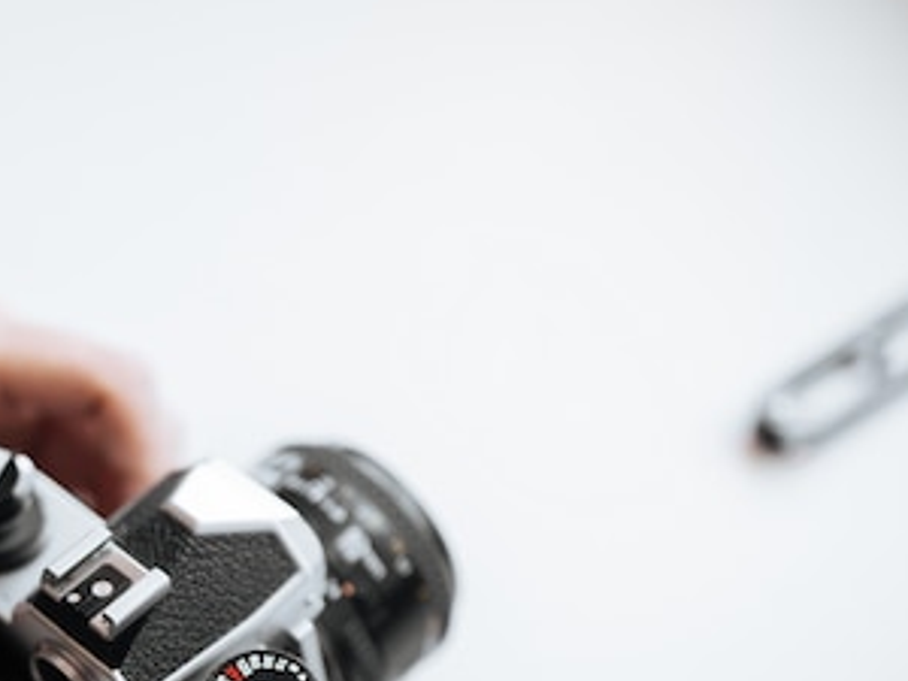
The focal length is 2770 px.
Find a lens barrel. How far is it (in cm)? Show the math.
Position in the image: (367, 564)
Edges: (325, 443), (404, 670)
Size in the image = √((404 - 325)² + (670 - 443)²) = 240 px
True size ≈ 4.7 cm
Distance = focal length × true size / size in the image = 2770 × 4.7 / 240 = 54.2 cm
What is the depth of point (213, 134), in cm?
65.6
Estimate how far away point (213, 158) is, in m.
0.652
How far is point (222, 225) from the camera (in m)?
0.642
